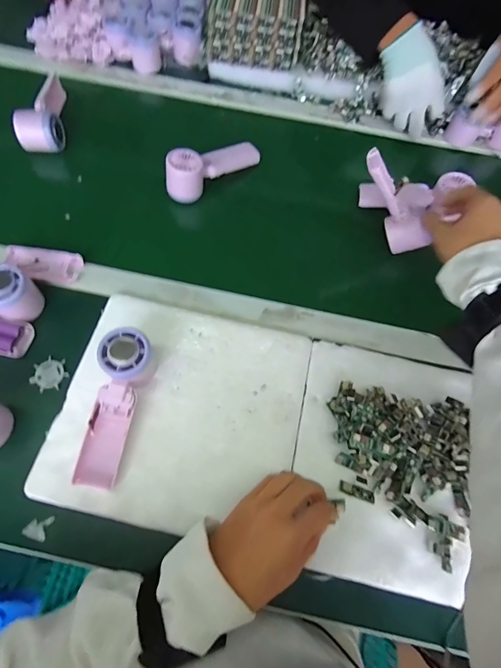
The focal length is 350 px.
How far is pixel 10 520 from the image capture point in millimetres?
358

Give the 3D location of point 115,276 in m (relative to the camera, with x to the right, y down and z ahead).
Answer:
(-0.189, -0.081, 0.490)

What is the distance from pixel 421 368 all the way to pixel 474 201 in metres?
0.20

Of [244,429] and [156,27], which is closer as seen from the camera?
[244,429]

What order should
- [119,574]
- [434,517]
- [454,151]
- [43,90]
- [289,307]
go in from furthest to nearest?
1. [454,151]
2. [43,90]
3. [289,307]
4. [434,517]
5. [119,574]

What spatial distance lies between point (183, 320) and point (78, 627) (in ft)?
1.02

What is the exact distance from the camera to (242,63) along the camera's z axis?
647 mm

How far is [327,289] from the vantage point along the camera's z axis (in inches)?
24.83

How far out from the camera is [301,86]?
25.60 inches

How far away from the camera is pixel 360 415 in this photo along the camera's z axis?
388 millimetres

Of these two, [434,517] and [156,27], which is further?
[156,27]

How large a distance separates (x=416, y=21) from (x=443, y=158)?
0.708ft

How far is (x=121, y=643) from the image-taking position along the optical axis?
0.881 ft

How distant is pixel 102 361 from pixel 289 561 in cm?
26.1

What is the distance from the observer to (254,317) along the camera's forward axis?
0.47 meters

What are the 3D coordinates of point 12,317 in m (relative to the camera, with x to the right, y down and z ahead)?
(-0.289, -0.020, 0.424)

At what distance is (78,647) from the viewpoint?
26.9cm

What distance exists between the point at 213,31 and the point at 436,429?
0.73 meters

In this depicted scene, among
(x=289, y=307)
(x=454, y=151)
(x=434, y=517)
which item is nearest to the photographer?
(x=434, y=517)

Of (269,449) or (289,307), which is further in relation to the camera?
(289,307)

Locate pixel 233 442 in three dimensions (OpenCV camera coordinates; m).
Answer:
(-0.019, 0.122, 0.392)

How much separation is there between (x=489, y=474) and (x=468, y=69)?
26.78 inches

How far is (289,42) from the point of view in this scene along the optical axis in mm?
624
